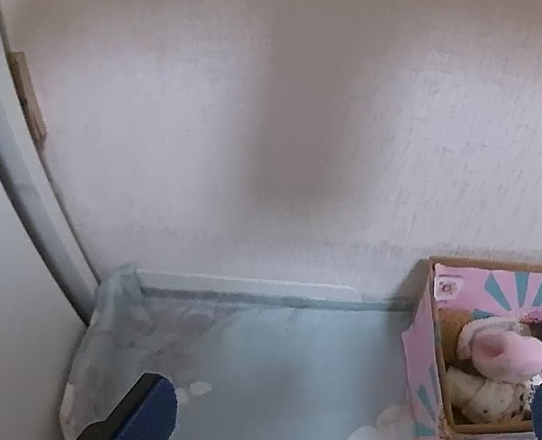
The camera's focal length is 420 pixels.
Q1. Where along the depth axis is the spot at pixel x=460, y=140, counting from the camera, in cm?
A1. ~29.5 centimetres

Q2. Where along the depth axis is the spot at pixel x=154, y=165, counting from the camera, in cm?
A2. ~36.1 centimetres

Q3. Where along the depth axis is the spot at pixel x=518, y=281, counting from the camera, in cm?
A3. ~34.9 centimetres

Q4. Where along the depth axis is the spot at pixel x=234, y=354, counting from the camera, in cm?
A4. ~40.1 centimetres

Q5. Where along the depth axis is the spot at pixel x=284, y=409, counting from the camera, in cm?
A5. ~35.4 centimetres

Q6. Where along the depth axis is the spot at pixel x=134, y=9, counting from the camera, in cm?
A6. ~26.2 centimetres

